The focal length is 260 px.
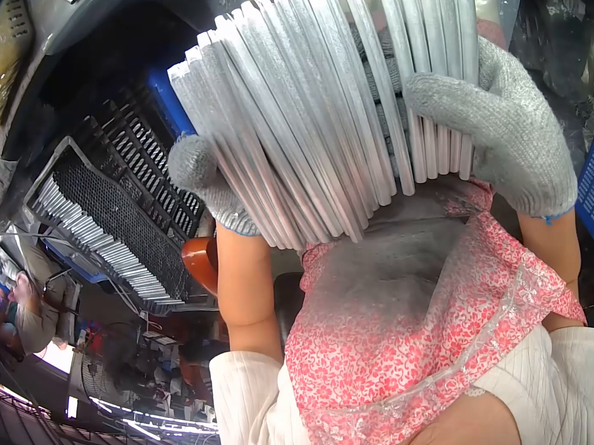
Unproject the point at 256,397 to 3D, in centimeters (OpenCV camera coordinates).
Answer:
(-4.3, 16.0, 19.6)

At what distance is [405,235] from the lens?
0.24m

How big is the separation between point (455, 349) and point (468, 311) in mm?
26

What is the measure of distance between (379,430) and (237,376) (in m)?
0.15

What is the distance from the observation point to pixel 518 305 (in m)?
0.12

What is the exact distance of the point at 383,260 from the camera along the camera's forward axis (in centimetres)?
23.2

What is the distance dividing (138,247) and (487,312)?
747 mm

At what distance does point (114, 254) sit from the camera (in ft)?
1.98

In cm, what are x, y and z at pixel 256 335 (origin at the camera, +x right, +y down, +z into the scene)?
(-5.2, 13.6, 29.3)

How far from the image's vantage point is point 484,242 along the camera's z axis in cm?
16.4

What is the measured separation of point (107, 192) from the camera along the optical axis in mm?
531

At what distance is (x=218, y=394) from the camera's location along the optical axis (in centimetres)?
20.5

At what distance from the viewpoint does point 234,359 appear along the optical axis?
0.751 feet

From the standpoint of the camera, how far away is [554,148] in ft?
0.26

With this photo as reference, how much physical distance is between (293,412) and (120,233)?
2.048ft

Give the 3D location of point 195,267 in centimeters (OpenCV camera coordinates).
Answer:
(-15.0, 6.4, 35.3)
